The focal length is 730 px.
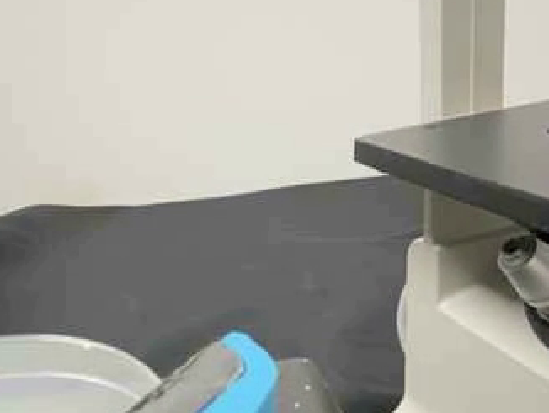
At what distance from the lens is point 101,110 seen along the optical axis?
109.8 cm

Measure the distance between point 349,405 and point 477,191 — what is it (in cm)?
25.5

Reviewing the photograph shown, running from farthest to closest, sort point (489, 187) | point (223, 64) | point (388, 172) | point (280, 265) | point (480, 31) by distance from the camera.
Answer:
point (223, 64) > point (280, 265) > point (480, 31) > point (388, 172) > point (489, 187)

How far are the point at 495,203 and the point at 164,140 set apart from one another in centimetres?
87.8

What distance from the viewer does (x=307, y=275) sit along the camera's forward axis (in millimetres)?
758

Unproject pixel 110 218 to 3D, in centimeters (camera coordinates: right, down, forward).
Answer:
(-23.9, 1.7, 105.8)

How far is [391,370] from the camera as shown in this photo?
53.9 centimetres

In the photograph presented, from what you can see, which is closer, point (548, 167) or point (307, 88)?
point (548, 167)

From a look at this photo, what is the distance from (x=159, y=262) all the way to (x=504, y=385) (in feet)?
1.827

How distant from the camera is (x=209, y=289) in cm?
75.1

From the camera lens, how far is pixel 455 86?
44.0 cm

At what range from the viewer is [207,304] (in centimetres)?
71.3

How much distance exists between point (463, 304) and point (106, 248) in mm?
609

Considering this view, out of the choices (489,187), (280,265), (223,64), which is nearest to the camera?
(489,187)

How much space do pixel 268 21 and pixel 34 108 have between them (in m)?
0.366

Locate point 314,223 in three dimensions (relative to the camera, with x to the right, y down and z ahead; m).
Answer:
(0.050, 0.022, 0.931)

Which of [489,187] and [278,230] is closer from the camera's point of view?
[489,187]

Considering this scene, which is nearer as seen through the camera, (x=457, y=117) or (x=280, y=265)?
(x=457, y=117)

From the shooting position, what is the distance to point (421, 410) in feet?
1.427

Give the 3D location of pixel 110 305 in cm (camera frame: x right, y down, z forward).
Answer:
(-16.6, 10.0, 72.9)

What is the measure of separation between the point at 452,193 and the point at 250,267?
515 millimetres

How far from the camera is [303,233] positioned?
0.898m

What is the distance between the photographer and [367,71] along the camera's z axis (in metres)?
1.093
